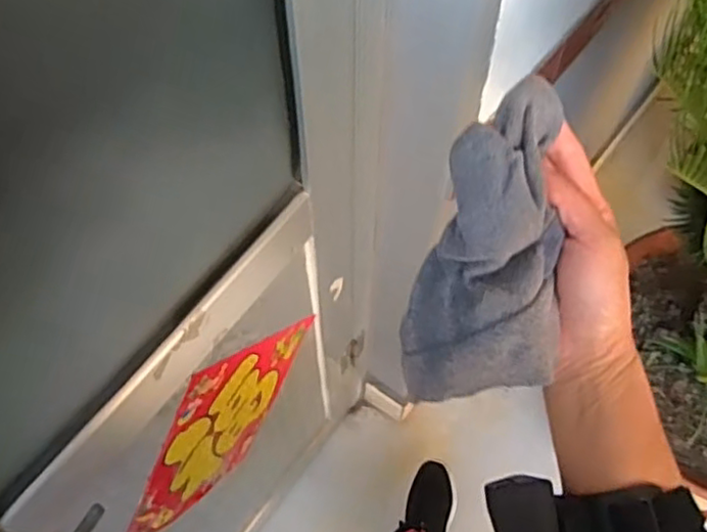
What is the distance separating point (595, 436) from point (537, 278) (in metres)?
0.088

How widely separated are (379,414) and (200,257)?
838 millimetres

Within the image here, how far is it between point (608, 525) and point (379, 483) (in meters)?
0.988

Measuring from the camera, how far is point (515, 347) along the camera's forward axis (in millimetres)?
352

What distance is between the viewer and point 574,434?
364 millimetres

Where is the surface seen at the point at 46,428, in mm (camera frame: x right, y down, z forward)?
(-230, 121, 508)

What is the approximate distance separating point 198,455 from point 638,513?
544 mm

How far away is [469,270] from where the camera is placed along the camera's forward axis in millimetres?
357

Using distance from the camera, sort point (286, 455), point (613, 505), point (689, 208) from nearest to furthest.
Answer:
point (613, 505)
point (689, 208)
point (286, 455)

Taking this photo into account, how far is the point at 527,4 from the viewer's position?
0.570 meters

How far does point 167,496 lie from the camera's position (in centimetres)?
75.6

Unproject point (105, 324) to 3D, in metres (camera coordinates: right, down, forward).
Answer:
(-0.194, 0.046, 0.532)

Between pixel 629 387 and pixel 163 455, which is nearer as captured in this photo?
pixel 629 387

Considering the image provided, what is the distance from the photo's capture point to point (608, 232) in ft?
1.144

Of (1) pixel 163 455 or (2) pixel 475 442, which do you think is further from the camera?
(2) pixel 475 442

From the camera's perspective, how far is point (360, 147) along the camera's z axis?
662 millimetres

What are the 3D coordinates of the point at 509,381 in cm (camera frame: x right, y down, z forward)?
(8.4, 6.2, 36.5)

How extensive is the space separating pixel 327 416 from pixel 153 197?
755 millimetres

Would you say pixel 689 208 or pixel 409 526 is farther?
pixel 409 526

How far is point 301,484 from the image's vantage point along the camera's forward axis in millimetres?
1283

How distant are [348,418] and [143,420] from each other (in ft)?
2.565

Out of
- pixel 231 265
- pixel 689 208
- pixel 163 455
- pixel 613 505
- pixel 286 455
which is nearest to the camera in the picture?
pixel 613 505

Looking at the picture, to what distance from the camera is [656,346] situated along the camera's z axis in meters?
1.072
